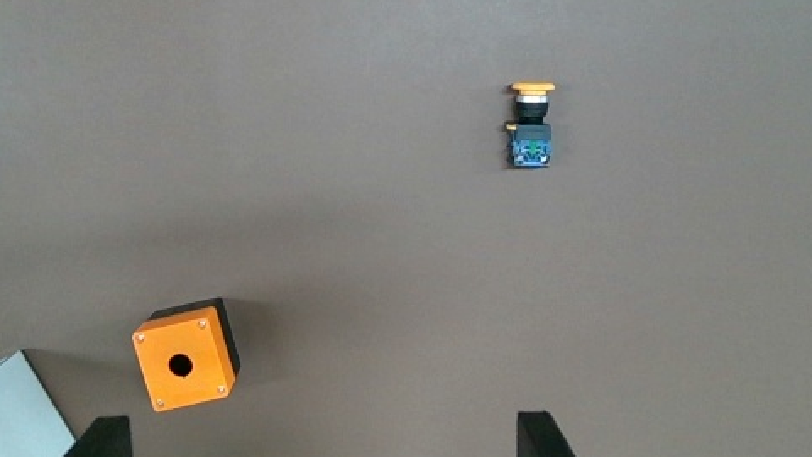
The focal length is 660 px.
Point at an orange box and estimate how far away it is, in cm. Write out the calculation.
Position in the image: (185, 346)
Endpoints: (174, 308), (200, 401)
Apparent size = √((200 − 174)² + (401 − 308)²) = 97 px
Real size ≈ 8.9 cm
Distance = focal length × real size ÷ apparent size = 660 × 8.9 ÷ 97 = 60.6 cm
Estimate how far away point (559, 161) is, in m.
0.629
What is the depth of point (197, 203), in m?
0.635
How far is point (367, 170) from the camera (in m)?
0.630
